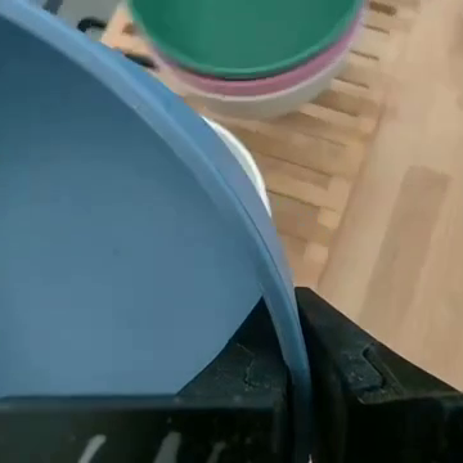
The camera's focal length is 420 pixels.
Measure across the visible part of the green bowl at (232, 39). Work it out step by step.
Physical span ~ 10.7 cm
Edge pixels: (148, 39), (338, 39)
Span in the image = 338 - 148 = 190 px
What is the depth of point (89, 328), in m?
0.143
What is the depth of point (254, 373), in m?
0.063
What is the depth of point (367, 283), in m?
0.453
